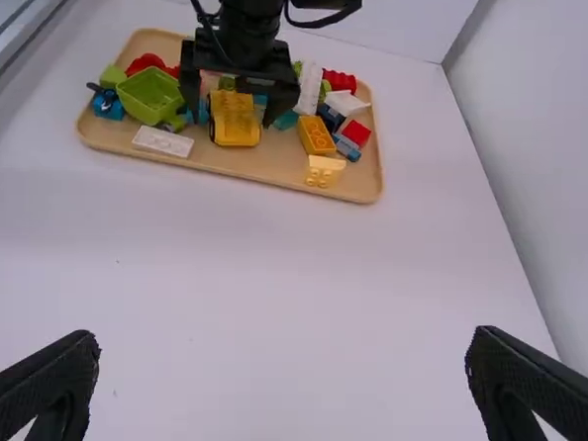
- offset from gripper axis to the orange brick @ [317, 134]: 4.2 cm to the right, 6.5 cm down.
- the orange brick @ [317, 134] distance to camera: 51.7 cm.
